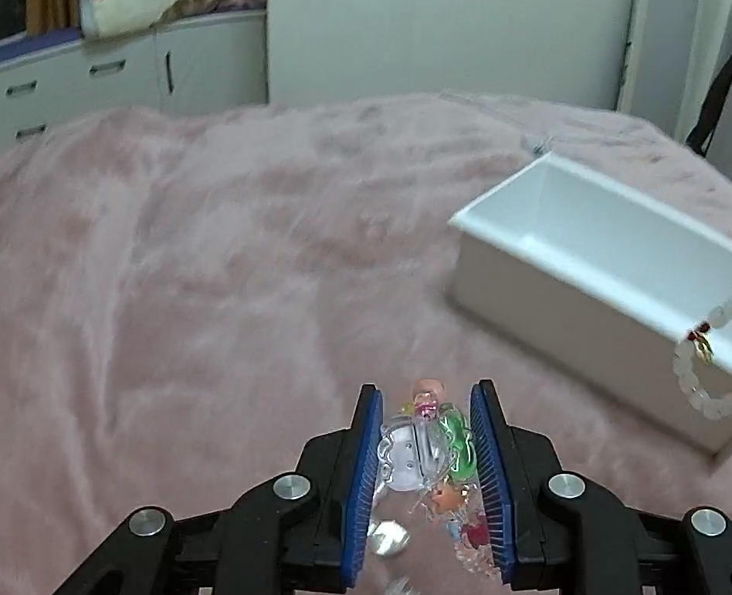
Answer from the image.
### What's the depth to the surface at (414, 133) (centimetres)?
around 64.9 centimetres

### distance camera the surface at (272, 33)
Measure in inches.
around 41.8 inches

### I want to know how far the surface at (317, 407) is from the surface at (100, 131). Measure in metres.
around 0.489 metres

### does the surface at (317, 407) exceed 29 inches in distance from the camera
no

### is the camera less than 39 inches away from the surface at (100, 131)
yes

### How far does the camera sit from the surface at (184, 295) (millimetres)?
around 386 millimetres

